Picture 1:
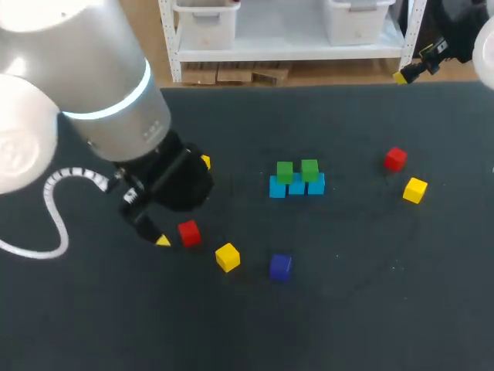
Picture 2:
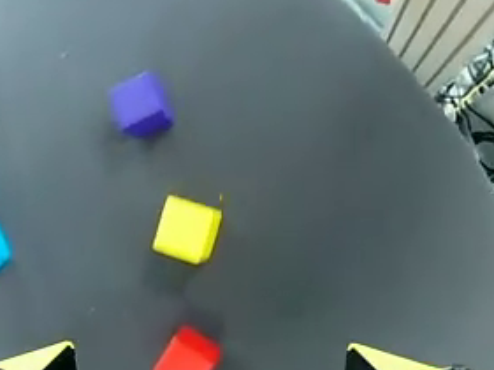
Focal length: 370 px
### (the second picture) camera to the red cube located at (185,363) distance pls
Roughly 0.204 metres from the viewpoint.

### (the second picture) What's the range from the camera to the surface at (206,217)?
It's roughly 0.213 metres from the lens.

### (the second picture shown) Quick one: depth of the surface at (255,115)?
Roughly 0.249 metres from the viewpoint.

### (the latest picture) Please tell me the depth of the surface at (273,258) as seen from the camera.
It's 0.236 metres away.

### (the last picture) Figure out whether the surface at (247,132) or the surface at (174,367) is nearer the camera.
Looks like the surface at (174,367).

